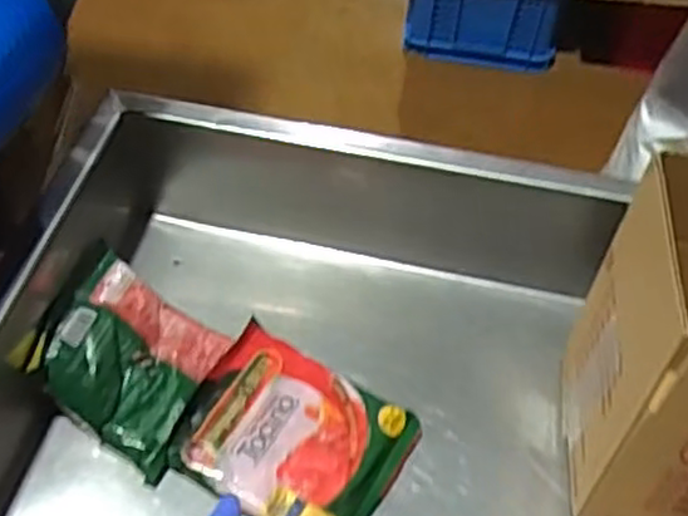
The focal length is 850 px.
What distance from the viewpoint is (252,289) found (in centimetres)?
76.7

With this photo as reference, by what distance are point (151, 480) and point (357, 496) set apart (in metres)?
0.16

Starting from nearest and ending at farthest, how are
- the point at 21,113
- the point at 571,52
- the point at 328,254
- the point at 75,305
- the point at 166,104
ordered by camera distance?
the point at 21,113, the point at 75,305, the point at 166,104, the point at 328,254, the point at 571,52

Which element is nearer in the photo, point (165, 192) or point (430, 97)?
point (165, 192)

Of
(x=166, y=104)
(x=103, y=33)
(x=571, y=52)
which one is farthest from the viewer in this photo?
(x=571, y=52)

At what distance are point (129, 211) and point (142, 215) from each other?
0.60 inches

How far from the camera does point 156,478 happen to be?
64.4 cm

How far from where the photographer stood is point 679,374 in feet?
1.62

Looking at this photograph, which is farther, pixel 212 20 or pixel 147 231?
pixel 212 20

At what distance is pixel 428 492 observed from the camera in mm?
671

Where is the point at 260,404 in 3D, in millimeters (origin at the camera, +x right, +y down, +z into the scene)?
(-66, 116, 668)

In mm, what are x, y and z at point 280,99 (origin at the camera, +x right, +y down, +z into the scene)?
(-136, -336, 1808)

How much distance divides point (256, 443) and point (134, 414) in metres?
0.10

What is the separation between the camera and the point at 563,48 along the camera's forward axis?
2.07 meters

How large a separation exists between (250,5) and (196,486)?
153.3 cm

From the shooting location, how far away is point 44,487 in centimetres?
62.4

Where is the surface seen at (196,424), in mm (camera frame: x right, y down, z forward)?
(-114, 129, 650)

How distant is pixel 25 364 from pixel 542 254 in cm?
44.4

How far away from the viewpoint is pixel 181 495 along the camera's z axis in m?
0.64

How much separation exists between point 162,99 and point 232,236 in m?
0.15

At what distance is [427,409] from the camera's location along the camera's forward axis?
28.02 inches

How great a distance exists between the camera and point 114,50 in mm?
1805

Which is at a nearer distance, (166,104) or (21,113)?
(21,113)
